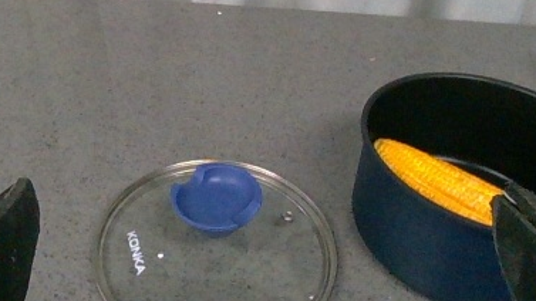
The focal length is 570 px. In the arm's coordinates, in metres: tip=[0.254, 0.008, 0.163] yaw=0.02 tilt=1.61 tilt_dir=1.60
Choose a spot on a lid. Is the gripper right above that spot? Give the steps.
Lid: at (216, 261)
Where the gripper would land: below the picture
Offset right in the picture ≈ 0.004 m
Offset up in the picture ≈ 0.208 m
Picture right, in the arm's axes = (cos(yaw), sin(yaw)) = (cos(0.02), sin(0.02)) = (1.000, 0.020)
Picture up, in the arm's axes = (-sin(yaw), cos(yaw)) = (-0.020, 1.000)
Move = offset right * picture right + offset up * picture up = 0.004 * (1.000, 0.020) + 0.208 * (-0.020, 1.000) = (0.000, 0.208) m
New position = tip + move = (0.254, 0.008) + (0.000, 0.208) = (0.254, 0.216) m
Distance to move = sqrt(0.000^2 + 0.208^2) = 0.208 m
Lined up (within 0.02 m)? 0.208 >= 0.02, so no
